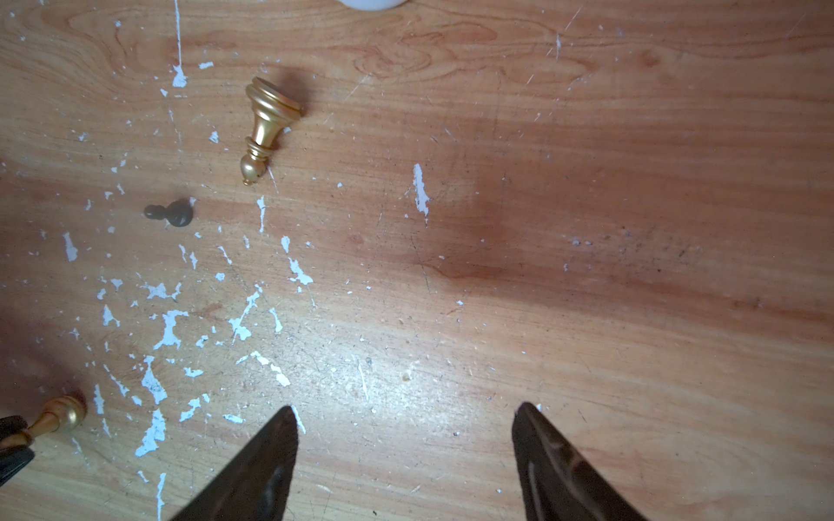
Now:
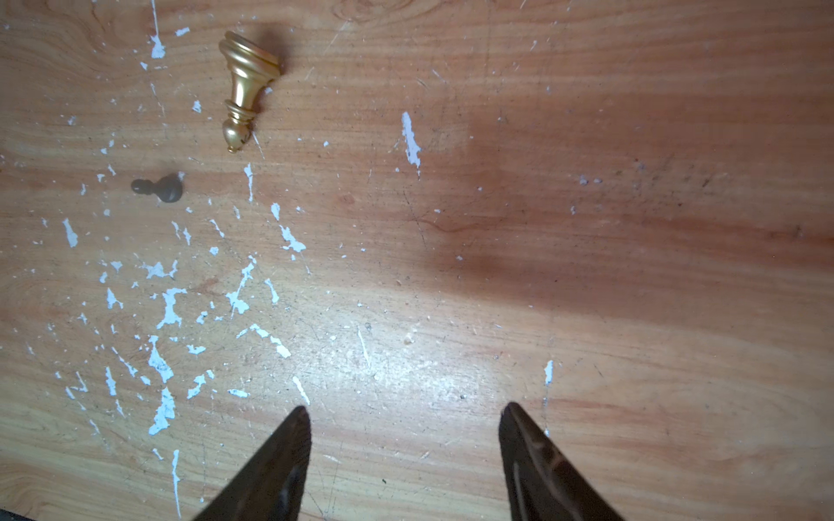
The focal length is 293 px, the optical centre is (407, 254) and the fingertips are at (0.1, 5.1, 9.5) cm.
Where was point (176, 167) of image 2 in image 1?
[188, 192]
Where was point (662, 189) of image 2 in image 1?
[644, 256]
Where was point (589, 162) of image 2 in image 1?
[581, 225]
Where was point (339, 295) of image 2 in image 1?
[343, 329]
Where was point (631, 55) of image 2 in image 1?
[622, 136]
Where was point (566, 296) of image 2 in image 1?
[555, 345]
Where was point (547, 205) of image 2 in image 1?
[542, 260]
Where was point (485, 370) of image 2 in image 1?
[478, 410]
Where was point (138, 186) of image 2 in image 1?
[150, 212]
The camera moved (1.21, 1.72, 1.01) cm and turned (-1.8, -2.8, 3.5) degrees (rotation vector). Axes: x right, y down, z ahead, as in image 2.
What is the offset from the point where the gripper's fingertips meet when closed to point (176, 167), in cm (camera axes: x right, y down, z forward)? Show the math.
Same point in image 1: (188, 192)
Lens distortion: small
Without the rotation = (188, 192) rotated by (1.8, 2.8, -3.5) degrees = (205, 197)
Parallax in y = 197 − 167 = 30 px
Pixels from centre = 197 − 254 = -57 px
Depth = (focal length × move down − pixels from centre × move ahead) / parallax = (293 × 1.72 − (-57) × 1.01) / 30 = (503.96 − (-57.57)) / 30 = 561.53 / 30 = 18.7 cm
Right of the camera ≈ -14.8 cm
Down from the camera ≈ -5.2 cm
Offset = (right, down, depth) − fingertips = (-14.8, -5.2, 18.7) − (0.1, 5.1, 9.5) = (-14.9, -10.3, 9.2) cm
Between the fingers? no
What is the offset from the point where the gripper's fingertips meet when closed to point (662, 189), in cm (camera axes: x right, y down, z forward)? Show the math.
Same point in image 1: (644, 256)
Lens distortion: small, but non-square pixels can throw off triangulation
Estimated depth ≈ 14.3 cm
Right of the camera ≈ 12.5 cm
Down from the camera ≈ -2.9 cm
Offset = (right, down, depth) − fingertips = (12.5, -2.9, 14.3) − (0.1, 5.1, 9.5) = (12.4, -8.0, 4.8) cm
Between the fingers? no
